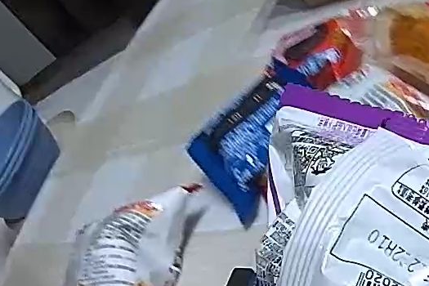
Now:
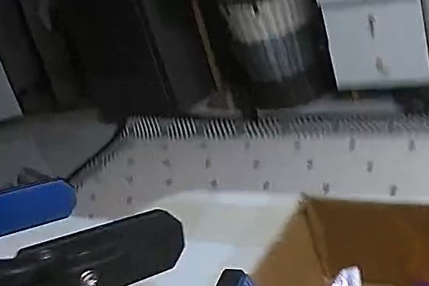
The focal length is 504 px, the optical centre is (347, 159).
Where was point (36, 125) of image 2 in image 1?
[73, 63]
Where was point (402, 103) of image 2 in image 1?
out of view
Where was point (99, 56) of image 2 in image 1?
out of view
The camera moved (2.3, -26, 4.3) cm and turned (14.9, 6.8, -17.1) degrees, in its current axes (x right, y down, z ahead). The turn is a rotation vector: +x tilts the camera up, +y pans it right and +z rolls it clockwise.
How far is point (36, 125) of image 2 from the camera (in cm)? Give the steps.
In image 1: (73, 63)
Lens distortion: too large to triangulate
Depth by eye ~ 284.7 cm
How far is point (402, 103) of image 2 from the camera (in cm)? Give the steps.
In image 1: out of view, so can't triangulate
Depth by eye ~ 209.8 cm
